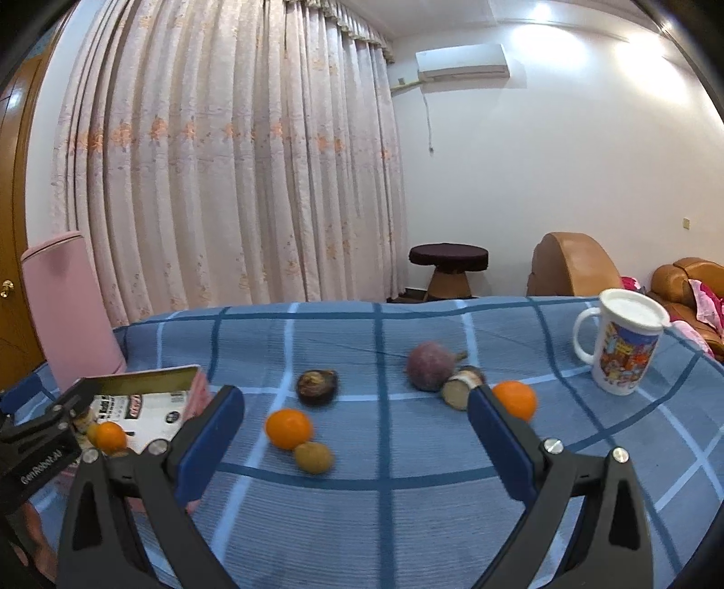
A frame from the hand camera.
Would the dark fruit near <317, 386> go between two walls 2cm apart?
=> No.
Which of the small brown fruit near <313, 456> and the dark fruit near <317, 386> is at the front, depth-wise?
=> small brown fruit
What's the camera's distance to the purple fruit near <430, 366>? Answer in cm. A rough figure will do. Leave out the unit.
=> 25
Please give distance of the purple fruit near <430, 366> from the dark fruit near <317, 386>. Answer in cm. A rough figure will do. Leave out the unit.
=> 11
